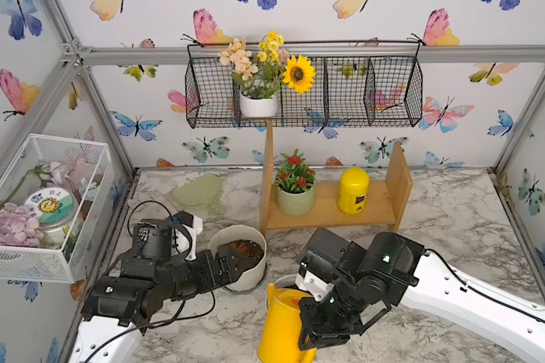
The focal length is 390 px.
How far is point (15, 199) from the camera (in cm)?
70.4
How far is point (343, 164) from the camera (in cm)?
126.5
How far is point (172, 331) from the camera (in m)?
0.909
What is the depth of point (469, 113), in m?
1.111
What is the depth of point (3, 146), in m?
0.730
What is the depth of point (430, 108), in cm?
110.8
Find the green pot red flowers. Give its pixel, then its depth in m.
(295, 180), 0.938 m
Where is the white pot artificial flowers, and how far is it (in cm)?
(259, 78), 96.8 cm
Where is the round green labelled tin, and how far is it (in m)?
(50, 206), 0.667 m
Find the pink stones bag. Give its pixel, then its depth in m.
(9, 223), 0.606 m
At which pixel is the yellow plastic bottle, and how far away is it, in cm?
(354, 182), 95.9 cm
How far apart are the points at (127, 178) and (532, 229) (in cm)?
125.0
